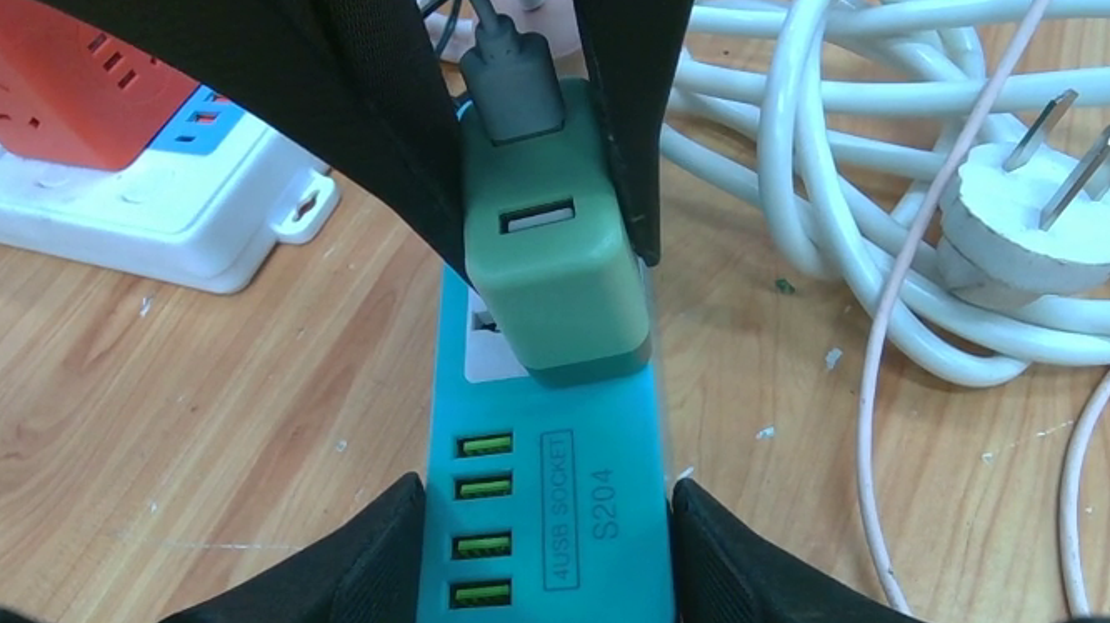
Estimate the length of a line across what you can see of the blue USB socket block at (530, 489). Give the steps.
Physical size ~ 4.7 cm
Endpoints: (428, 483), (666, 499)
Apparent size = sqrt((666 - 428)**2 + (499 - 483)**2) = 239 px
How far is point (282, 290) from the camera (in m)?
0.23
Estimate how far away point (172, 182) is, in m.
0.22
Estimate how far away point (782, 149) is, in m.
0.14
